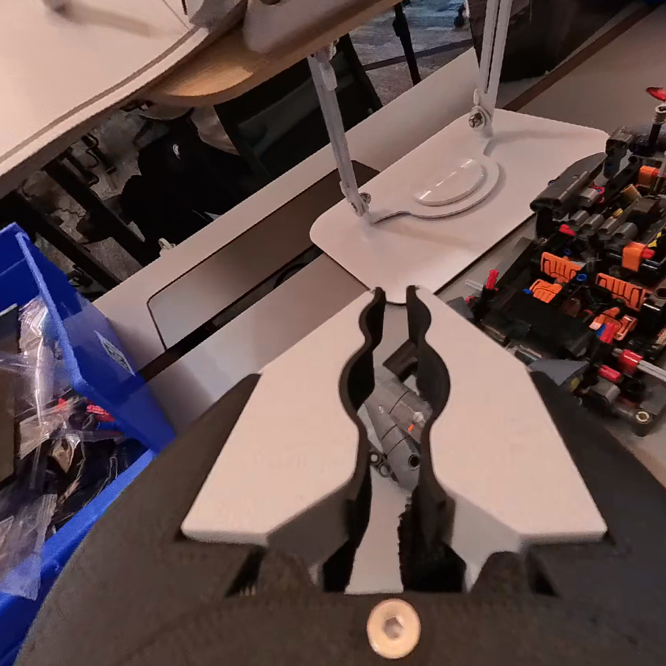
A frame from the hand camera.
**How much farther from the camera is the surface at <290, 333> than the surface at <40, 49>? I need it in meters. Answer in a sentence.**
It's 0.124 m deeper.

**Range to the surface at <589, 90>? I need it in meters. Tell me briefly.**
Approximately 0.359 m.

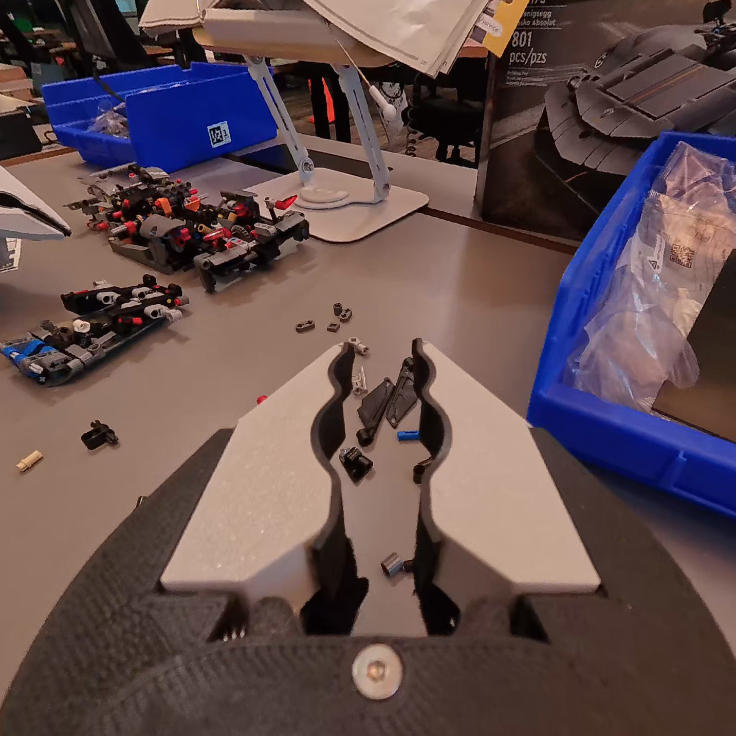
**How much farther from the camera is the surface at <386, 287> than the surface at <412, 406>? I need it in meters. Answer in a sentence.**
It's 0.113 m deeper.

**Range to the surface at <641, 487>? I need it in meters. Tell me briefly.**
Approximately 0.209 m.

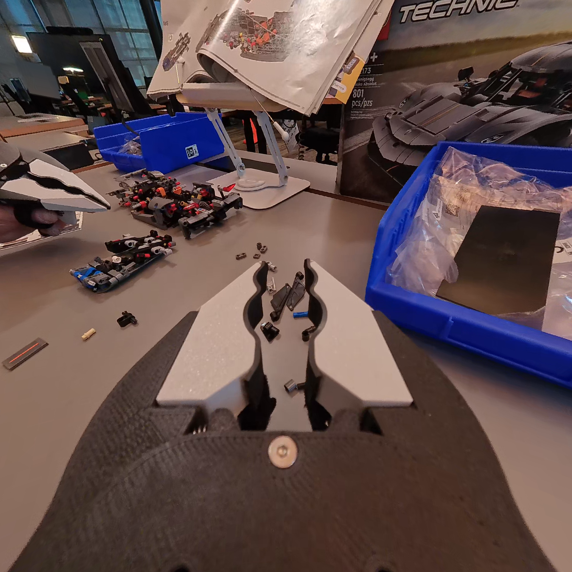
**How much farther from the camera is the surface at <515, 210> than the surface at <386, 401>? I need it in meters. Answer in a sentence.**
It's 0.226 m deeper.

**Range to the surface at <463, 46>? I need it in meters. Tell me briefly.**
Approximately 0.285 m.

